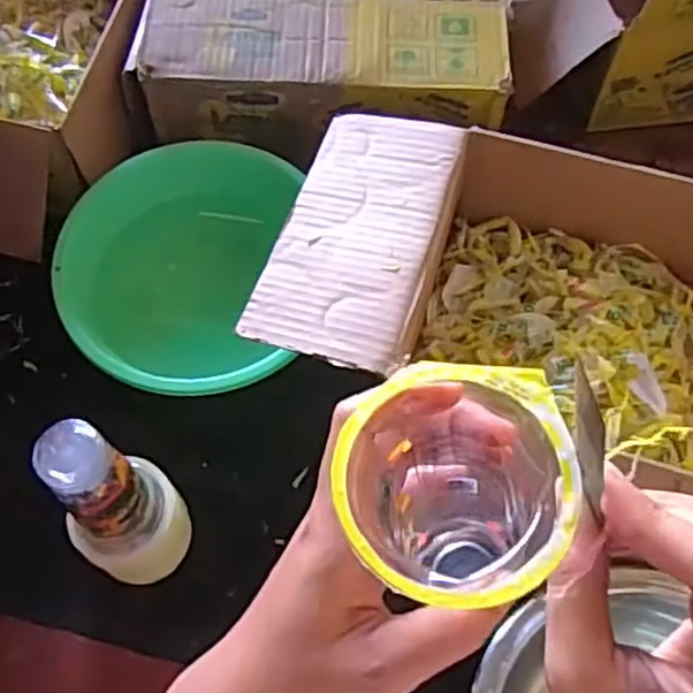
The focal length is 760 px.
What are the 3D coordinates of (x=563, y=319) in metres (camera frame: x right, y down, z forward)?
(0.176, -0.023, 0.634)

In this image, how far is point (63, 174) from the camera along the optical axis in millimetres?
638

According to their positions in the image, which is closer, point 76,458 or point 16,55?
point 76,458

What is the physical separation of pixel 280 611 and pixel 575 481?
9.9 cm

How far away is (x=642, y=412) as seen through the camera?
1.976 feet

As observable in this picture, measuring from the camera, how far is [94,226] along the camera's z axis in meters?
0.63

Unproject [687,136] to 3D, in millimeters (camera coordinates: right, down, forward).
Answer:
(357, -221, 803)

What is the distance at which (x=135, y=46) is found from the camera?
2.179 feet

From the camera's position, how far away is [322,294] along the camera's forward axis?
22.07 inches

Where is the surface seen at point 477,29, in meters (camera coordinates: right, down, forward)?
(0.119, -0.288, 0.676)

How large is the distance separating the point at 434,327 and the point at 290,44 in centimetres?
28.4

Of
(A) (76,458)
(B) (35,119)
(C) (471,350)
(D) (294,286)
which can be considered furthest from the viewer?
(B) (35,119)

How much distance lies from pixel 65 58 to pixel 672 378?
65.5 cm

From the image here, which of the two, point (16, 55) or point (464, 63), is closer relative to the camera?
point (464, 63)

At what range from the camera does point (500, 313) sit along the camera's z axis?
25.93 inches

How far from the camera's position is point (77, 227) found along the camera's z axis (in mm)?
623

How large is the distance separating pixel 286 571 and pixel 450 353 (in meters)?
0.41

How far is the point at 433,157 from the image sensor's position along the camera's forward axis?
0.61 meters

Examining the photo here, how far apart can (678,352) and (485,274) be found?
0.546ft

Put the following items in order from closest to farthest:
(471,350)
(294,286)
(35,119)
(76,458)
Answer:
(76,458) < (294,286) < (471,350) < (35,119)

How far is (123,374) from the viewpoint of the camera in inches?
22.35

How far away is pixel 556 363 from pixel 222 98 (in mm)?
378

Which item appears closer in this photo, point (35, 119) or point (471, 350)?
point (471, 350)
